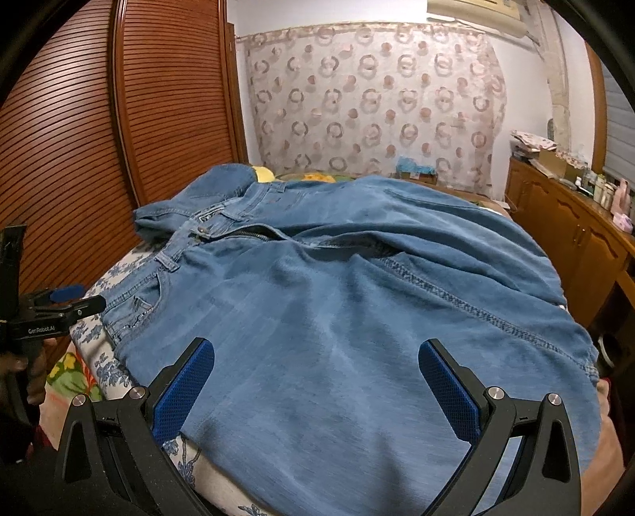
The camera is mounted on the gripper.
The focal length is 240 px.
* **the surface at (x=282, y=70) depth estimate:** 1.584 metres.
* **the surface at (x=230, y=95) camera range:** 1.058 metres.
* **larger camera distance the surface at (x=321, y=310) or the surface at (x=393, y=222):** The surface at (x=393, y=222).
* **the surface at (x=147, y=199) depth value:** 0.769 metres.
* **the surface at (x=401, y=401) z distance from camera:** 0.147 metres.
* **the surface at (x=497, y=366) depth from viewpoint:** 0.157 metres.
